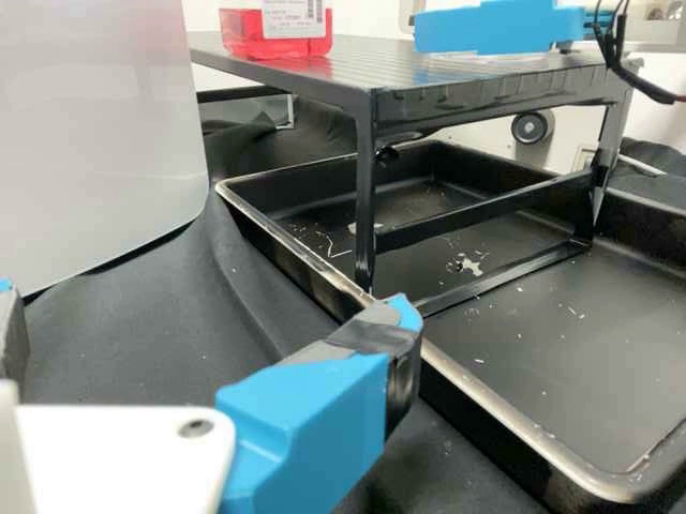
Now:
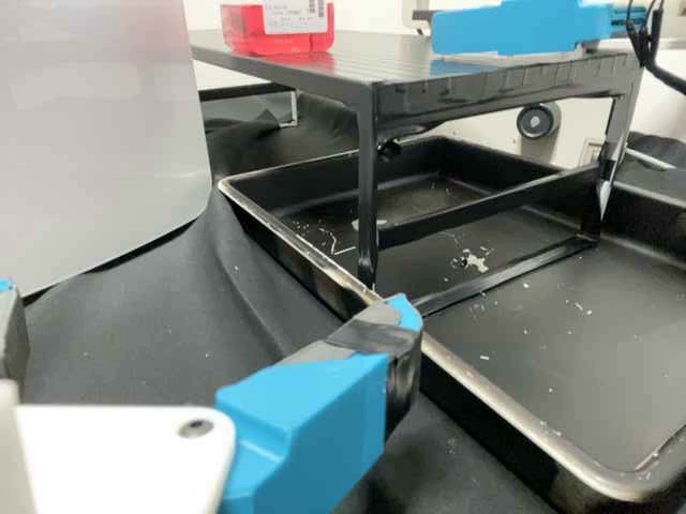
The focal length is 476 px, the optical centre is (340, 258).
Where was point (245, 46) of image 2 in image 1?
[244, 50]
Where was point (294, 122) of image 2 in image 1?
[290, 125]
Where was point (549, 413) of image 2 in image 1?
[542, 415]
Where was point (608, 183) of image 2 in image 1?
[601, 189]
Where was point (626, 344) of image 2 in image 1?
[618, 348]
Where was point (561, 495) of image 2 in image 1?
[554, 496]
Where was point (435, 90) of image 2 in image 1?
[433, 97]
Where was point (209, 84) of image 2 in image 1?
[207, 85]
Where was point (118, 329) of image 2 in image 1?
[115, 330]
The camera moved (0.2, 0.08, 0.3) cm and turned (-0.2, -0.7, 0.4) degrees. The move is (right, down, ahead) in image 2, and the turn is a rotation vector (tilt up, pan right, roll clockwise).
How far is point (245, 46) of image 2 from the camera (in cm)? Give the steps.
In image 1: (244, 50)
Lens distortion: small
Corrected for the turn = (244, 50) rotated by (0.2, 0.7, -0.4) degrees = (248, 49)
Parallax in x = 248 - 245 = 3 px, too small to triangulate
Depth: about 37.4 cm
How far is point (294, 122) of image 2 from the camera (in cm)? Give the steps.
In image 1: (290, 125)
Lens distortion: small
Corrected for the turn = (290, 125) rotated by (0.2, 0.7, -0.4) degrees = (295, 124)
Parallax in y = 124 - 122 = 2 px, too small to triangulate
Depth: about 83.6 cm
